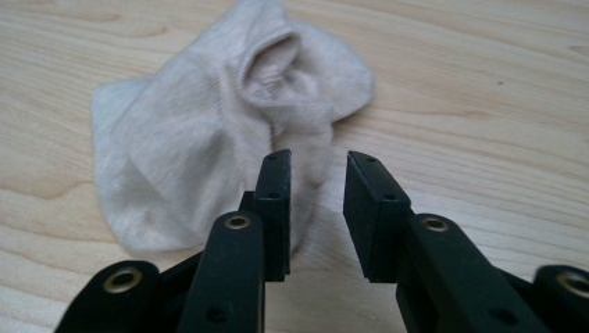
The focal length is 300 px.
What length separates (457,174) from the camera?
0.435 ft

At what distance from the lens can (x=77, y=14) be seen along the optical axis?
179mm

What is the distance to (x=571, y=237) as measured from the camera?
12.0 centimetres

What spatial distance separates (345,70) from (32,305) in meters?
0.156

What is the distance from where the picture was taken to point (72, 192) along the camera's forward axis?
13.0 cm

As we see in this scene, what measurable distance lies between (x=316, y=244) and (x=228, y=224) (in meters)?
0.059

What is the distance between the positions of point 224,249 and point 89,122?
126mm

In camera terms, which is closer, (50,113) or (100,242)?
(100,242)

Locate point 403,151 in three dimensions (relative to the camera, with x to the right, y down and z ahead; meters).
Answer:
(0.050, -0.006, 0.137)

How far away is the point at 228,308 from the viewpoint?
0.156 feet

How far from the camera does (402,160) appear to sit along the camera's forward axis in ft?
0.445

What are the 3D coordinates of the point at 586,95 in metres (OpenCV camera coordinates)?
(0.147, -0.036, 0.151)

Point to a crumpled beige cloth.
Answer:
(222,131)

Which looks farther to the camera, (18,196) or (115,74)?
(115,74)

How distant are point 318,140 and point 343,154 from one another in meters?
0.021

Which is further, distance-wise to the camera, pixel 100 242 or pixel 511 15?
pixel 511 15

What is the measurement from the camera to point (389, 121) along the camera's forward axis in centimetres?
14.5

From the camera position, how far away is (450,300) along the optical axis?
5.1cm
